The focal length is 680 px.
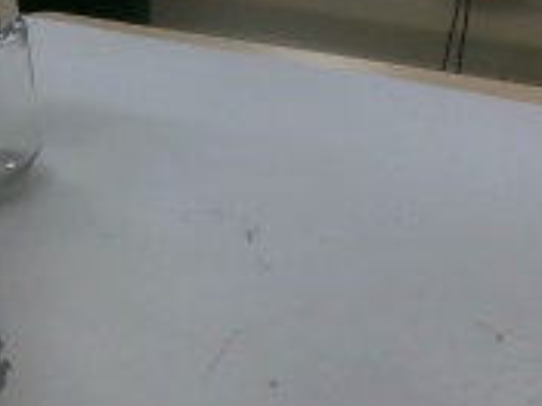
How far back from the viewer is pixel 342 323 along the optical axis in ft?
0.744

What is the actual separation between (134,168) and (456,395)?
193mm

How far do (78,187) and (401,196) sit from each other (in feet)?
0.489

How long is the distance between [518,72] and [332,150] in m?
1.267

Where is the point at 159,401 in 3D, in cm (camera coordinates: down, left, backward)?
(5.8, 3.3, -19.3)

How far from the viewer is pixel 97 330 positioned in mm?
220

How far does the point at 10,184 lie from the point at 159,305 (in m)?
0.112

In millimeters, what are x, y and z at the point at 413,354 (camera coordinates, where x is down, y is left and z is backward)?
(48, -45, -214)

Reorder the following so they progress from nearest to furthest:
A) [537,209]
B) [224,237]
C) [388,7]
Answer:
[224,237]
[537,209]
[388,7]

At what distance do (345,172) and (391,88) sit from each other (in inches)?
5.22

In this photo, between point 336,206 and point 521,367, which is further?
point 336,206

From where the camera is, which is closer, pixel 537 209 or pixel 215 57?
pixel 537 209

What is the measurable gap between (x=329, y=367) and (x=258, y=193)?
11.9cm

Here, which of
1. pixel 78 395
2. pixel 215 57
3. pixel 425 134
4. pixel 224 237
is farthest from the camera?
pixel 215 57

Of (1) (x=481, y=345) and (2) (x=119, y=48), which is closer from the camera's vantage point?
(1) (x=481, y=345)

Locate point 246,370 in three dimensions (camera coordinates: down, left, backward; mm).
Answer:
(51, 8, -205)

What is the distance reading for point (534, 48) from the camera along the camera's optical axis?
1453mm

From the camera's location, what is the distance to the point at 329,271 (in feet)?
0.835

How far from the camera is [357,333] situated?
0.731 feet

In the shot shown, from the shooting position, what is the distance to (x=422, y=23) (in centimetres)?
151.9

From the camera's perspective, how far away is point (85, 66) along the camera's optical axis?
18.82 inches

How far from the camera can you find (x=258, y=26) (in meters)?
1.695

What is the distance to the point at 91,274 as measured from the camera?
25.0cm
